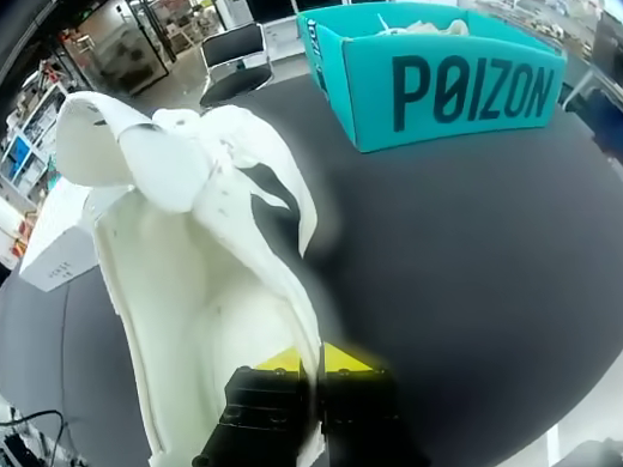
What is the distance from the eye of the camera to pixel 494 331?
179mm

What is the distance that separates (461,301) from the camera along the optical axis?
202 mm

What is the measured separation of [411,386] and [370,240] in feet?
0.49

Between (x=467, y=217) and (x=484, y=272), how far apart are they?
0.217 feet

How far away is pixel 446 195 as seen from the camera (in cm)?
26.2

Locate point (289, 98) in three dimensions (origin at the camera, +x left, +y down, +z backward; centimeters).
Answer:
(4.3, -26.0, -43.7)

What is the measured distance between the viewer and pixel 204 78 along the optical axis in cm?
282.5

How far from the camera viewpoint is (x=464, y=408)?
0.495ft

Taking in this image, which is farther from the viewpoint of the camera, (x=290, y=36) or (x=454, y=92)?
(x=290, y=36)

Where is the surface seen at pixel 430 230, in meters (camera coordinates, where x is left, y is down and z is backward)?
(-0.125, -0.005, -0.245)

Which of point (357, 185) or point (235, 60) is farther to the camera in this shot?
point (235, 60)

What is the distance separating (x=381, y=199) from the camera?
0.28 meters

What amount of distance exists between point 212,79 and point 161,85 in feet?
12.22

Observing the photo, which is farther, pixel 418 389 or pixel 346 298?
pixel 346 298

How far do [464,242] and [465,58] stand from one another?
218mm

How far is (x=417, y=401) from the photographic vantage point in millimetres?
167

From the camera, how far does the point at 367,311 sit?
21.9 cm
